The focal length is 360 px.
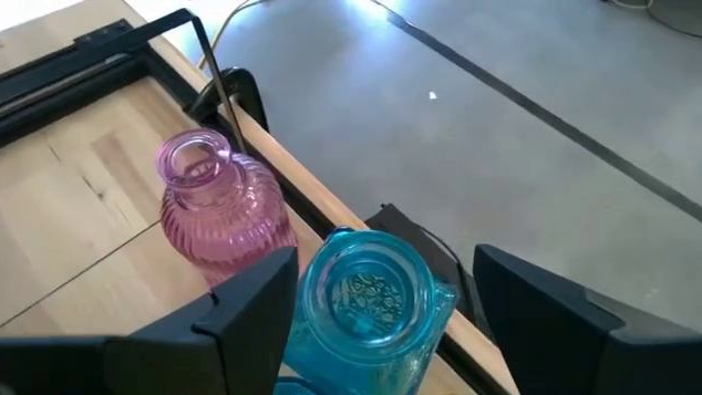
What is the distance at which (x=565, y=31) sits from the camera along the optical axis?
184.4 centimetres

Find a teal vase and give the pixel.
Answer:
[367,291]

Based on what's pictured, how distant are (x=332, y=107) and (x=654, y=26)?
71.93 inches

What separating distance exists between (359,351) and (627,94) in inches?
79.99

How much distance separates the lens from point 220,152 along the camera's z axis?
15.5 centimetres

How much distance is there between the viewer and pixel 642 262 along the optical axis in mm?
1215

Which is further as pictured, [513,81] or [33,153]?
[513,81]

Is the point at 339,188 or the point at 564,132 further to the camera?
the point at 564,132

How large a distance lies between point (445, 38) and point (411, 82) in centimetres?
38.1

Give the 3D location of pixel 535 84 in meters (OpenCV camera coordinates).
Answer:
(0.854, -0.523, 1.641)

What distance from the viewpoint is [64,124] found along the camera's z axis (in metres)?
0.375

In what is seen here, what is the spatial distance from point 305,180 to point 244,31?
5.728ft

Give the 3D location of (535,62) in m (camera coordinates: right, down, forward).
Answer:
(0.894, -0.654, 1.716)

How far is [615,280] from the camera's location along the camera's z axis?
118.5cm

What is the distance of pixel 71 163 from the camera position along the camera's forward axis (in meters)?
0.351

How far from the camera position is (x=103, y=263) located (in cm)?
25.5

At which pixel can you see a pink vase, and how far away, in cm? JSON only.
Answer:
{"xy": [212, 209], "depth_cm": 16.3}

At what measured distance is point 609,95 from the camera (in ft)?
5.307

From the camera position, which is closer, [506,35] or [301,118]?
[301,118]
